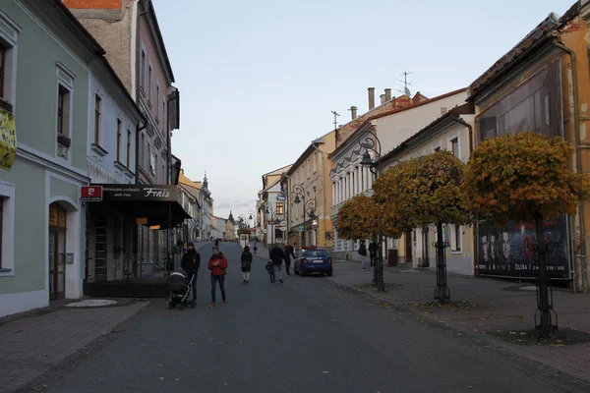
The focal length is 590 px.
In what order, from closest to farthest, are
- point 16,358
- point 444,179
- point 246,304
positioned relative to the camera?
point 16,358 < point 444,179 < point 246,304

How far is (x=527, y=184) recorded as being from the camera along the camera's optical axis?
967 centimetres

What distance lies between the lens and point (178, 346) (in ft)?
31.9

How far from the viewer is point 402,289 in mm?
20719

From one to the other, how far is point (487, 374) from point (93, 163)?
14622 mm

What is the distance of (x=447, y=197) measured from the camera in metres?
14.2

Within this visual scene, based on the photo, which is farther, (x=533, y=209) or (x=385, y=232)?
(x=385, y=232)

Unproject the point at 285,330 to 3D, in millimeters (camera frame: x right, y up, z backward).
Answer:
(-181, -2596, -11477)

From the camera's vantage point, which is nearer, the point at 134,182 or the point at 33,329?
the point at 33,329

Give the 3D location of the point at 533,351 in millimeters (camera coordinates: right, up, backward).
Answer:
(3535, -2296, -8797)

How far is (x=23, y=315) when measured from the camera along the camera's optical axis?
42.0ft

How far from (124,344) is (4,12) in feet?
24.3

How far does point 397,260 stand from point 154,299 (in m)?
20.3

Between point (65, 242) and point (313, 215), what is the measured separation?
30922mm

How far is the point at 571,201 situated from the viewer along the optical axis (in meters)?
9.75

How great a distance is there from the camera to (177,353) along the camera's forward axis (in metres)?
9.05

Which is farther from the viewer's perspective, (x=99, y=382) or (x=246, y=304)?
(x=246, y=304)

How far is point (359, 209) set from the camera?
24609mm

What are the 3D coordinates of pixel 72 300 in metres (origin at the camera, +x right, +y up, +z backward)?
(-6.23, -2.90, -16.59)

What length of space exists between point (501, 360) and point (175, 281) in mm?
9181

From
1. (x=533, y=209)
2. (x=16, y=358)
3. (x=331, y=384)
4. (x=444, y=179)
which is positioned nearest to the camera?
(x=331, y=384)

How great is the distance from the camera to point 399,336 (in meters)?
10.7

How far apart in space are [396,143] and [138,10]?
2016 cm
